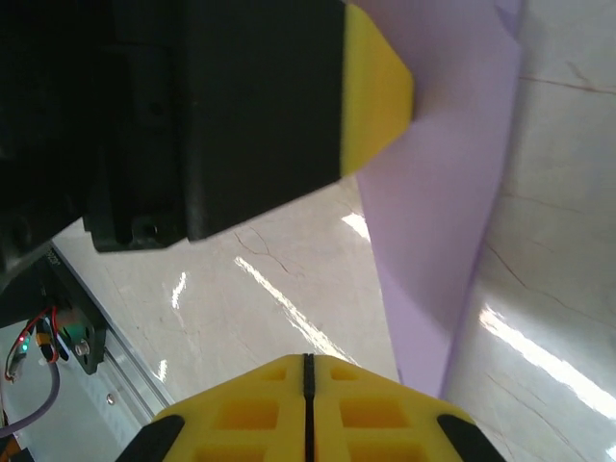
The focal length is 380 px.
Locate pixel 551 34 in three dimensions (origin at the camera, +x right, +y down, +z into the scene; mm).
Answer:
(58, -46, 88)

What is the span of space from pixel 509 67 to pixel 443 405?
3.23 inches

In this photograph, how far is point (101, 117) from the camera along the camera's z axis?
73 millimetres

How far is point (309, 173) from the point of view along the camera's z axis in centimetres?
8.3

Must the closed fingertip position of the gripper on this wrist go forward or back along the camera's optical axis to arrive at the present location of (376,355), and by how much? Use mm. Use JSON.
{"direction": "forward", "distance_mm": 48}

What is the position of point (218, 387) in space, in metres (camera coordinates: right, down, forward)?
(-0.016, 0.030, 0.073)

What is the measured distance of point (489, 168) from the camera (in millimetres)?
103

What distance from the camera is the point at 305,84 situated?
7.7 cm

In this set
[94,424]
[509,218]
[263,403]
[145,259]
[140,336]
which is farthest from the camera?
[94,424]

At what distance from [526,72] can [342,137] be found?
5.1 centimetres

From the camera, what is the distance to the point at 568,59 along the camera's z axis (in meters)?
0.087

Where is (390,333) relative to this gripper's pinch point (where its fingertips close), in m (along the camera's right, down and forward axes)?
(0.030, 0.001, 0.042)

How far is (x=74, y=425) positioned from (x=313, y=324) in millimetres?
409

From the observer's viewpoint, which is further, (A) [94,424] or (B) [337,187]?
(A) [94,424]

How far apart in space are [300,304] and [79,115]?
0.112 metres

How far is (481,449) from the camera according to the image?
5.3 cm

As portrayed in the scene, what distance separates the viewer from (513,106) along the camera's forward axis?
96 mm

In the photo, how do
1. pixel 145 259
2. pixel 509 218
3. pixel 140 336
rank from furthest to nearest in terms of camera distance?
1. pixel 140 336
2. pixel 145 259
3. pixel 509 218

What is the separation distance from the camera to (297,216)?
149 mm

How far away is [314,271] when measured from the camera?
0.151m

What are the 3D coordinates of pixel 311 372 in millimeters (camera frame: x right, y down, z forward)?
(2, 29, 78)

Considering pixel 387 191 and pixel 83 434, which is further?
pixel 83 434

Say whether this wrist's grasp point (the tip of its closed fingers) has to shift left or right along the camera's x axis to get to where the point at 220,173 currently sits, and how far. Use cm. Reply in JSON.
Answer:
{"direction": "left", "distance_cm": 1.8}

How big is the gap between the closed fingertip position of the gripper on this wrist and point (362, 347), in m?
0.056

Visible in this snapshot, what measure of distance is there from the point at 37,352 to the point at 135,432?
0.193 m

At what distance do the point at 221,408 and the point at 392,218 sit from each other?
0.264ft

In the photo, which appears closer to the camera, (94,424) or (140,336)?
(140,336)
